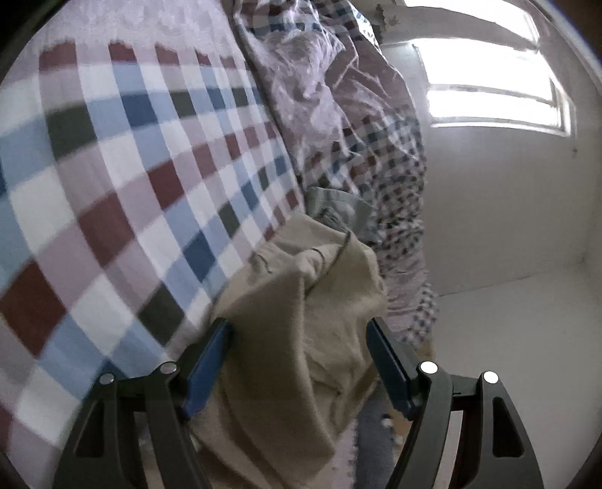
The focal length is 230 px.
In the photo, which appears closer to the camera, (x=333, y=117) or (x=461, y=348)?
(x=333, y=117)

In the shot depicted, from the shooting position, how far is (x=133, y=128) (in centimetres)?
8.4

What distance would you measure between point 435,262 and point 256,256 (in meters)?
1.428

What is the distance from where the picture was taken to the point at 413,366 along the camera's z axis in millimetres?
72

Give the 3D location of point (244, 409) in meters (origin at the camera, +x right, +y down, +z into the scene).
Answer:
(-0.029, 0.083, 0.109)

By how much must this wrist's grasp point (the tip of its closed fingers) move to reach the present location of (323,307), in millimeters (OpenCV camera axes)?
(19, -3, 26)

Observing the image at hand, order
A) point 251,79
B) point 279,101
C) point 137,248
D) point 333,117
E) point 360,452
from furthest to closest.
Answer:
point 360,452
point 333,117
point 279,101
point 251,79
point 137,248

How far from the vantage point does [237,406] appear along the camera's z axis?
10.9 centimetres

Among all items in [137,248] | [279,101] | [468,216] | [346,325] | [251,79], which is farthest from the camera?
[468,216]

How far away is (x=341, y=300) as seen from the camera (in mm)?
170

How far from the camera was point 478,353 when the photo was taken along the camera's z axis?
40.15 inches

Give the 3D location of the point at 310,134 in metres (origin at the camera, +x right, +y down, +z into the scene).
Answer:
(0.022, -0.194, 0.317)

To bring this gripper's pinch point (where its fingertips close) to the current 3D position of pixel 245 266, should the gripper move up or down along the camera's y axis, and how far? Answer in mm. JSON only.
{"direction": "up", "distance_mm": 30}

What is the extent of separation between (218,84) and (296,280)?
7.64 inches

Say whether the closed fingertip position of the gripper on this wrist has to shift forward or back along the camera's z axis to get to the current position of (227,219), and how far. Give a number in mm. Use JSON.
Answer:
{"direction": "forward", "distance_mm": 43}

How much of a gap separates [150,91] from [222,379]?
178 millimetres

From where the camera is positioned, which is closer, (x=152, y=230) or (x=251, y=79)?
(x=152, y=230)

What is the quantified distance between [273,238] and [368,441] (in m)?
0.865

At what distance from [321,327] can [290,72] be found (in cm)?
32.8

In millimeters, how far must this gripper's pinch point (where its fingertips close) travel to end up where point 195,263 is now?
70

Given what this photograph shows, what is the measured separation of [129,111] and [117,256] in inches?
3.10

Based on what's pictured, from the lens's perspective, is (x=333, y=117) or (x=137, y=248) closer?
(x=137, y=248)

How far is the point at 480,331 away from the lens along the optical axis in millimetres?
1113

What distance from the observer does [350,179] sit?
455mm

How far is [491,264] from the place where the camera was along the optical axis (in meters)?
1.178

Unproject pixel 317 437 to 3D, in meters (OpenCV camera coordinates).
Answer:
(0.012, 0.104, 0.108)

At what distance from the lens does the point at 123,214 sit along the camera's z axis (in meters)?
0.083
